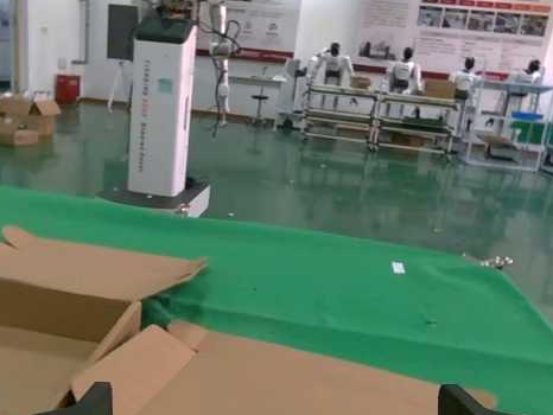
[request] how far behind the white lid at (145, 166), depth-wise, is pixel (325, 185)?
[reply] No white lid in this image
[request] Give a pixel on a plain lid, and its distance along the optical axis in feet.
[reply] (332, 390), 1.4 feet
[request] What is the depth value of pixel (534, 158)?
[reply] About 19.9 feet
